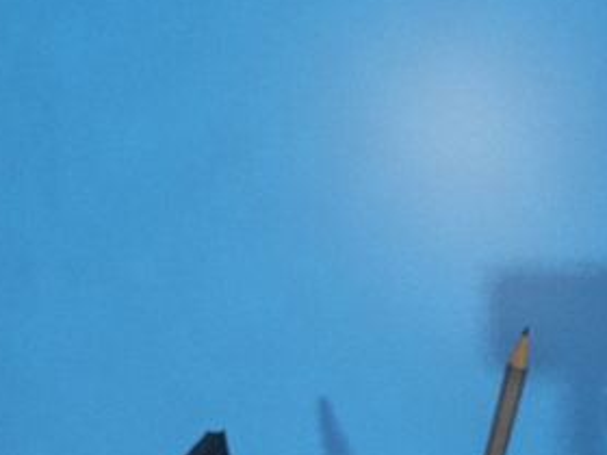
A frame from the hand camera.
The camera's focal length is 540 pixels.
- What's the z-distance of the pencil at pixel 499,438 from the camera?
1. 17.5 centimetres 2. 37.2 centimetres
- 1
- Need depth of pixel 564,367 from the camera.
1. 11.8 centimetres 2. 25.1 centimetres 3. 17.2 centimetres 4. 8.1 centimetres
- 3
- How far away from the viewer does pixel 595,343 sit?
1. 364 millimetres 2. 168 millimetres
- 2
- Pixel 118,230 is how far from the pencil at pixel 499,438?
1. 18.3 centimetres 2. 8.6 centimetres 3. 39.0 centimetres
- 1
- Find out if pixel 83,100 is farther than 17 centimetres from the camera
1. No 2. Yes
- 2
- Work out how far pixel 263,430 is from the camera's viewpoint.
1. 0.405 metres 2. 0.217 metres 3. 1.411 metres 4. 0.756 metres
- 2
